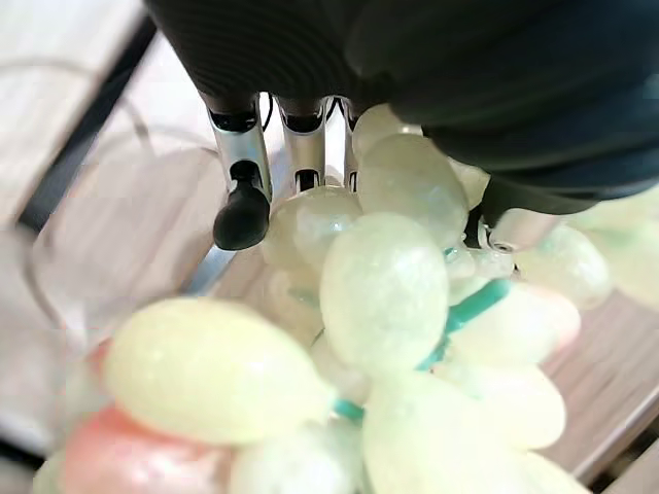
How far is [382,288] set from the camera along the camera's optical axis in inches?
2.89

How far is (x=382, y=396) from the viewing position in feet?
0.238

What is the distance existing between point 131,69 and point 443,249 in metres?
0.132

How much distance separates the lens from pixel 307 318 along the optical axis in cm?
9.7

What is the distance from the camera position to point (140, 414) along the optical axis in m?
0.062

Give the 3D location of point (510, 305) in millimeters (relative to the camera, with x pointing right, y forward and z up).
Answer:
(49, 92, -11)

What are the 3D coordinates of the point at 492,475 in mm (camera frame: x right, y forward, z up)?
(30, 62, -40)

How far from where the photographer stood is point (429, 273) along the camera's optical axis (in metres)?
0.076

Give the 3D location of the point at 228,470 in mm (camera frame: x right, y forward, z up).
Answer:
(-21, 62, -39)

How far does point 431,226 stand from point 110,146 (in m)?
0.128

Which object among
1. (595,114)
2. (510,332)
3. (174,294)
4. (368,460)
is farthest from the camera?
(174,294)

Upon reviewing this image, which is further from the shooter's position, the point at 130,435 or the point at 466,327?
the point at 466,327

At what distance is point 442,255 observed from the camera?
0.081 metres

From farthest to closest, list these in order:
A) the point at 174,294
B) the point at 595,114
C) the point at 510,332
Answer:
the point at 174,294
the point at 510,332
the point at 595,114

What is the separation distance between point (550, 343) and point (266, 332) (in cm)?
8.3

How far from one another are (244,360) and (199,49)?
0.060 meters

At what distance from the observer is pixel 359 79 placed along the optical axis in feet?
0.213

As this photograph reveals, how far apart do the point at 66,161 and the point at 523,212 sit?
160 millimetres

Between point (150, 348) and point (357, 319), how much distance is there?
0.142ft

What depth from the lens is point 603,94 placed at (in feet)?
0.136

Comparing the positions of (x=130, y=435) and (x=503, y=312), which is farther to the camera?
(x=503, y=312)

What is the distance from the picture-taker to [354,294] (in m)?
0.075
